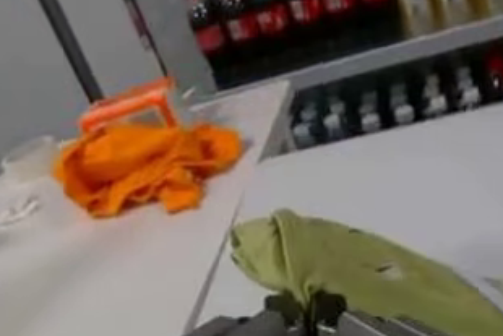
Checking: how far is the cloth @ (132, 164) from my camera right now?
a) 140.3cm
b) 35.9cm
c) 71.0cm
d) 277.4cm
c
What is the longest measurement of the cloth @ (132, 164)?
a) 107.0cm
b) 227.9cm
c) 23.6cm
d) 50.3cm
c
